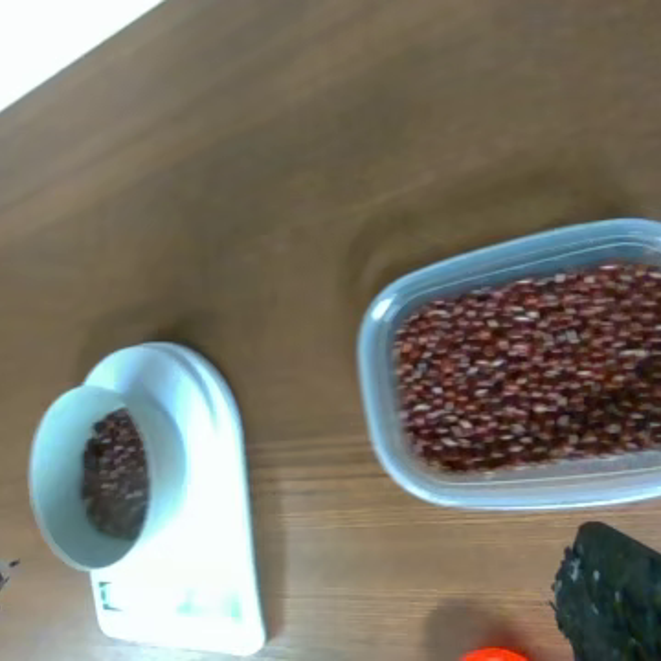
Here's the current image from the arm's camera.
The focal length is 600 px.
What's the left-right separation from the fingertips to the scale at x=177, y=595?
left 8.0 centimeters
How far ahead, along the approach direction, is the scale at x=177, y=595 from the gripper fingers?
23.9 centimeters
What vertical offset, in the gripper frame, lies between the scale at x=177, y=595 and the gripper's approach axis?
down 28.2 centimeters
